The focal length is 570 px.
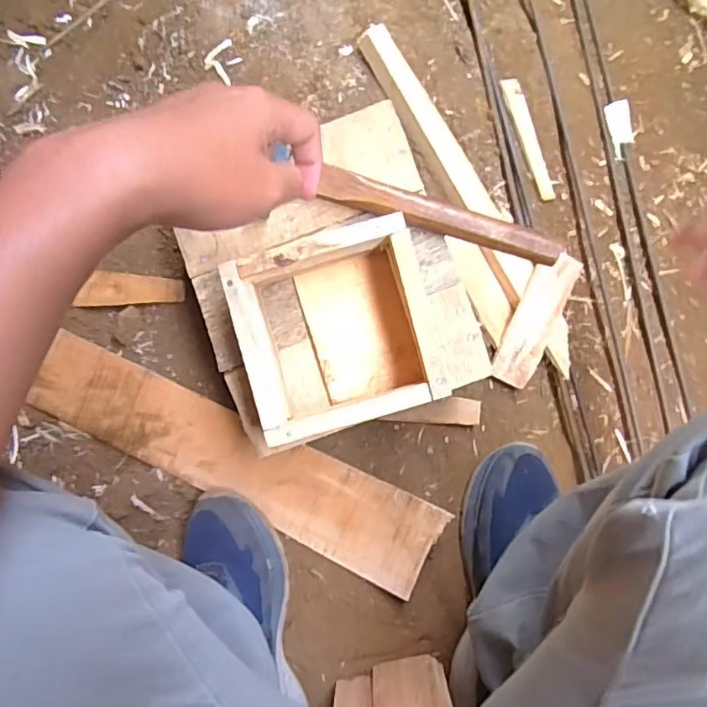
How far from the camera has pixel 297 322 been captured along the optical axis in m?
0.519

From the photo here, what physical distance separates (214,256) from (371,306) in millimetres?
152

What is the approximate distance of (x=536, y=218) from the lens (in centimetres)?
67.8

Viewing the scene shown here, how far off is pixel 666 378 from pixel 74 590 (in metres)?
0.659

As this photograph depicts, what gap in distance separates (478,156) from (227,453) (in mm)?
438

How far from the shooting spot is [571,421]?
64.2cm

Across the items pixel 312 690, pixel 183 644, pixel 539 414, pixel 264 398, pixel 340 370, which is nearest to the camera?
pixel 183 644

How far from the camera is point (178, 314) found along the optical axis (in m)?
0.634

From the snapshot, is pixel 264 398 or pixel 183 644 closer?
pixel 183 644

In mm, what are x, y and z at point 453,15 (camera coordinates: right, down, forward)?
(120, -407, 682)

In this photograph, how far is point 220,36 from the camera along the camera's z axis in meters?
0.622

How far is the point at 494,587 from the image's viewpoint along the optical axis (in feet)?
1.556

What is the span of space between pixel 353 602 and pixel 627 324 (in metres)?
0.453

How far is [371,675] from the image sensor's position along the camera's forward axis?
566 millimetres

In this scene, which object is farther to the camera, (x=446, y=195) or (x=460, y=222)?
(x=446, y=195)

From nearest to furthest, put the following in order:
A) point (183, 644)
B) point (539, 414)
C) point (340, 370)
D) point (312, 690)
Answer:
point (183, 644)
point (340, 370)
point (312, 690)
point (539, 414)

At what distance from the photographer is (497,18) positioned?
700 mm

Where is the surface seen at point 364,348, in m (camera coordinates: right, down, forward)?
(0.010, -0.005, 0.510)

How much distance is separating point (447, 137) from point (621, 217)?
25.6 centimetres

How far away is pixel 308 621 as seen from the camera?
589 millimetres

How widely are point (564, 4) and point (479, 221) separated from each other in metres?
0.429

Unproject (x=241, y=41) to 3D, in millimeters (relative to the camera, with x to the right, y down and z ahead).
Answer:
(-122, -341, 618)

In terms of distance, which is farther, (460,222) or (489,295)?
(489,295)
